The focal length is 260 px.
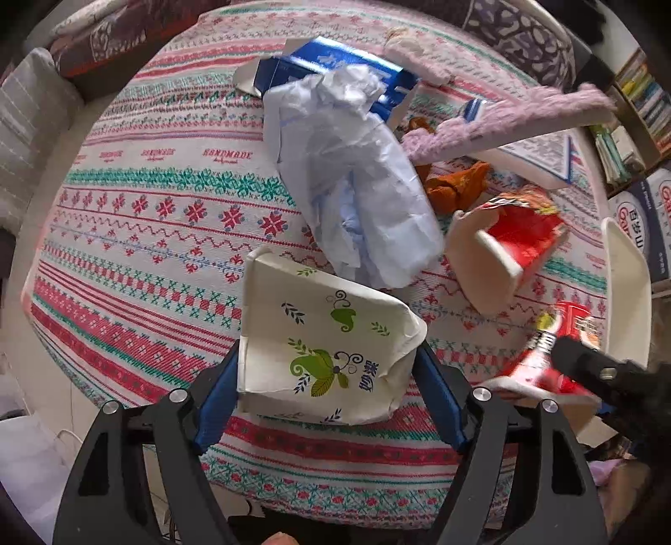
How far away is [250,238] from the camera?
0.481 feet

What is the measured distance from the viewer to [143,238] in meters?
0.146

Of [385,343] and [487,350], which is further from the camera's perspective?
[487,350]

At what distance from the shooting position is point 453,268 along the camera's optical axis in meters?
0.142

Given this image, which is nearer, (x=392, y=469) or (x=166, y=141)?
(x=392, y=469)

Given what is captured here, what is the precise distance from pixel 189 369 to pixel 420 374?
0.128 metres

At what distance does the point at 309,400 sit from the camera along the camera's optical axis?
3.65 inches

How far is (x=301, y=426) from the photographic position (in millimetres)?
128

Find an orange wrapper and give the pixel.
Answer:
[453, 184]

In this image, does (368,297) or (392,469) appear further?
(392,469)

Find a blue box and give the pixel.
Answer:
(327, 54)

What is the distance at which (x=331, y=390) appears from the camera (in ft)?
0.314

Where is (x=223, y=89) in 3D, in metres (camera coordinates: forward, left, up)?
(0.175, 0.097, 0.172)

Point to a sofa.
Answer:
[105,33]

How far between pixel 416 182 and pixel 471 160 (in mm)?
104

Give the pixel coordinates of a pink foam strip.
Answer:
[503, 125]

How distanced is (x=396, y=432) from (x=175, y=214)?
19.7cm

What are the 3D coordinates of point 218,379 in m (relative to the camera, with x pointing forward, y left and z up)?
(0.084, 0.041, -0.037)

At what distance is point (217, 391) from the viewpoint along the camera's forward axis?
7.8 centimetres

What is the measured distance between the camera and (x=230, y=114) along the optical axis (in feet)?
0.550

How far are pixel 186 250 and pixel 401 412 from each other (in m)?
0.162
